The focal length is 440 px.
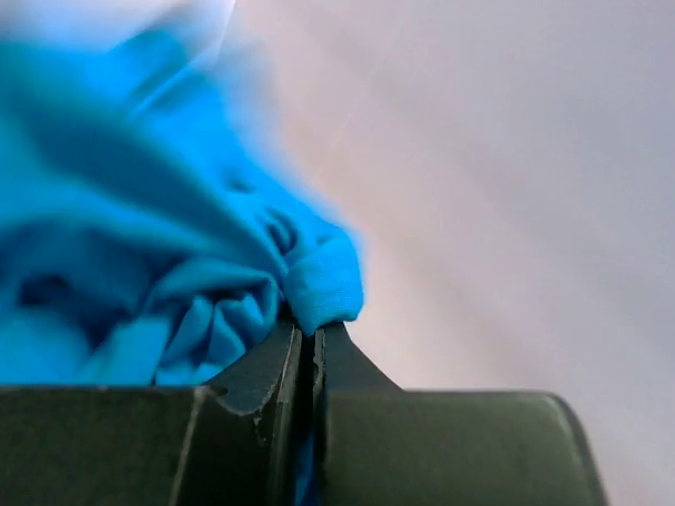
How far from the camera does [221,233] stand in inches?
5.56

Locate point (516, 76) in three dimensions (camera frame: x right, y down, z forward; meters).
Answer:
(0.249, -0.246, 0.607)

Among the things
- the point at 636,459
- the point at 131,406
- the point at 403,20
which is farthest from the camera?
the point at 403,20

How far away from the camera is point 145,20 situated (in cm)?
84.1

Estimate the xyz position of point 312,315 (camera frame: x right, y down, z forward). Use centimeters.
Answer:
(-0.7, 1.7, 11.6)

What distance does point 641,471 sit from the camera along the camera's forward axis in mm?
569

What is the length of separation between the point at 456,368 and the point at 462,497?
77.2cm

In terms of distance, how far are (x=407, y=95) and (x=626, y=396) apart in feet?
1.795

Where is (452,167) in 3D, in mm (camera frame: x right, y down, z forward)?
(183, -137, 696)

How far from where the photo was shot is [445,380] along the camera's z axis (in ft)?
2.532

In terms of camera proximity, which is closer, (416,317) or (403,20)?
(403,20)

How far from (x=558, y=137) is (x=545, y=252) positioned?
0.159 meters

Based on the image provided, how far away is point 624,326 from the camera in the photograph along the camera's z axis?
567 millimetres

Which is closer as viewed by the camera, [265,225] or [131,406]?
[131,406]

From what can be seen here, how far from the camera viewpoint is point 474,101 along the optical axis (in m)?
0.653

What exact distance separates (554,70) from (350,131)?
14.05 inches

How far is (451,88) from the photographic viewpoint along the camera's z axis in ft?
2.209

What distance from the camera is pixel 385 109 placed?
2.489ft

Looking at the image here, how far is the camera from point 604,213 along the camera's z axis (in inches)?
22.20

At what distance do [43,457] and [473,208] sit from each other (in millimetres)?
699

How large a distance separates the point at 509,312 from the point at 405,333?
20.8 centimetres

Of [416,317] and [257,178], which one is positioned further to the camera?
[416,317]

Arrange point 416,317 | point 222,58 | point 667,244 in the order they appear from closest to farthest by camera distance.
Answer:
point 667,244
point 416,317
point 222,58
